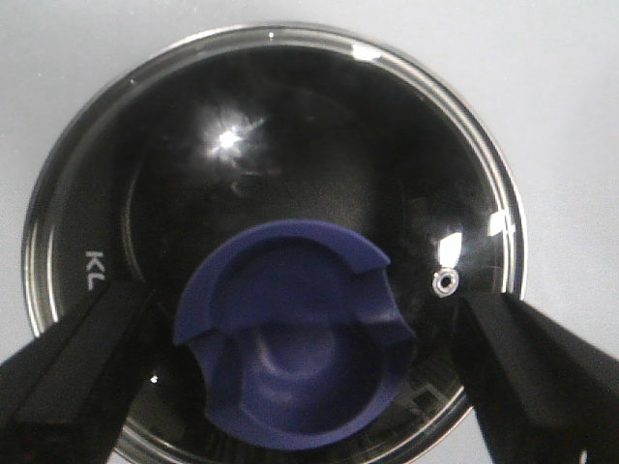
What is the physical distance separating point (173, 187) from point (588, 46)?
228 millimetres

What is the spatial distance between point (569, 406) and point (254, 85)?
180mm

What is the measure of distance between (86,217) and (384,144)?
134 millimetres

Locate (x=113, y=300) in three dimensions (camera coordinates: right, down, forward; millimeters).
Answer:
(-40, 18, 98)

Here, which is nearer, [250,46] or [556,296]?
[250,46]

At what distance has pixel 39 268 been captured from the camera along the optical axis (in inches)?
5.96

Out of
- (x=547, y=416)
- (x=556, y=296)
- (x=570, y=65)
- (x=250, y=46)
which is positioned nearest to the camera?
(x=547, y=416)

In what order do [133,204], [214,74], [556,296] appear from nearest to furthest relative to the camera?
[214,74] → [133,204] → [556,296]

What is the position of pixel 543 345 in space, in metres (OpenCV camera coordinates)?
(0.043, 0.025, 0.089)

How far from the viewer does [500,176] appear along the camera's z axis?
16.3cm

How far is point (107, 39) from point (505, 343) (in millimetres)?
217

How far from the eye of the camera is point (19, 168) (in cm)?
23.3

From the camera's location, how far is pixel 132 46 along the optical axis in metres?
0.228

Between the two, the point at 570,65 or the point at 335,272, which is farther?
the point at 570,65

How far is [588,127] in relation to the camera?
0.263 m

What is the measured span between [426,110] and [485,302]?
0.082 m

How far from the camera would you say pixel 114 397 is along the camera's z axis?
0.284ft

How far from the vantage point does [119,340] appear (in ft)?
0.287

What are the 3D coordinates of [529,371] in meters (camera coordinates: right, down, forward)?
(0.038, 0.028, 0.084)

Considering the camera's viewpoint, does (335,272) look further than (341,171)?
No

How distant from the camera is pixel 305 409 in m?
0.118

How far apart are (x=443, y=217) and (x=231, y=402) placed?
0.417 ft

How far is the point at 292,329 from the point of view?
11.5cm
